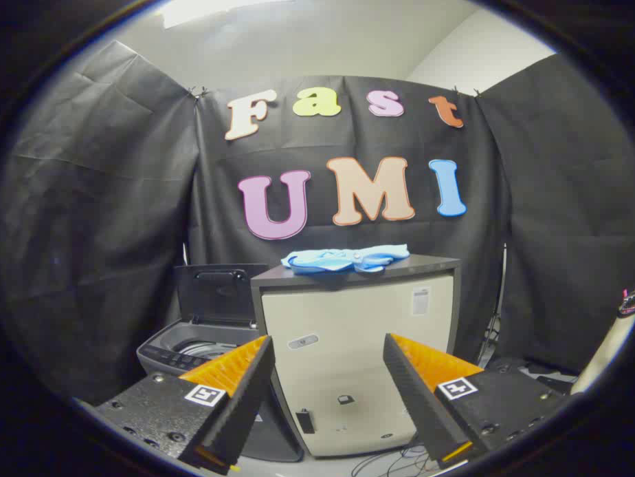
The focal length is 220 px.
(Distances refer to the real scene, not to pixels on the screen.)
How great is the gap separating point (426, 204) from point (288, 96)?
35.00 inches

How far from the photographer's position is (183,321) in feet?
2.06

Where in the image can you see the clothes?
(343, 258)

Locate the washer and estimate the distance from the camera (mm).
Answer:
[187, 350], 526 mm

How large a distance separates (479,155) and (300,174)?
0.92 meters

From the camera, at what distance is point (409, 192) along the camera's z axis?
2.775ft

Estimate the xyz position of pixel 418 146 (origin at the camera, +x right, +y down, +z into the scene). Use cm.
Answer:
(45.3, -48.7, 88.1)

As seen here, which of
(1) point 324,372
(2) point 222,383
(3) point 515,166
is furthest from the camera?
(3) point 515,166

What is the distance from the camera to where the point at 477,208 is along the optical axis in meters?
0.82

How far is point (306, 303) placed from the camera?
0.31 m

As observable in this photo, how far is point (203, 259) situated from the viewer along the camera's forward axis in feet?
2.75

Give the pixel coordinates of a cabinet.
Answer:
[360,361]

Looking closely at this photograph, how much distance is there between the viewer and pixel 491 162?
2.795 ft

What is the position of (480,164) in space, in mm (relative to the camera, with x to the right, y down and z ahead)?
(808, -441, 859)

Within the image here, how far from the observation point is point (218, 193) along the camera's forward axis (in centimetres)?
89.9

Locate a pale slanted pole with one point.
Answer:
(607, 350)

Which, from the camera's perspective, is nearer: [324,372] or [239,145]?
[324,372]

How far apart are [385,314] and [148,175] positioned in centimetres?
88.8

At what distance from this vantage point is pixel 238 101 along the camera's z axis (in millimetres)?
913

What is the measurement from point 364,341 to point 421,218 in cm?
68.6

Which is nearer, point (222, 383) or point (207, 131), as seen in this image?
point (222, 383)

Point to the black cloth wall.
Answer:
(92, 215)
